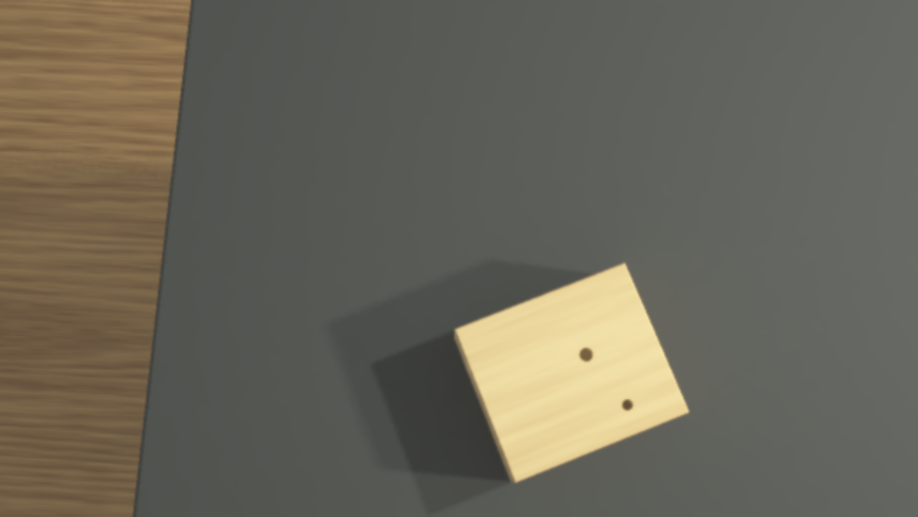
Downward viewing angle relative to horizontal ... 78°
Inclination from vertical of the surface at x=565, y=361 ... 90°
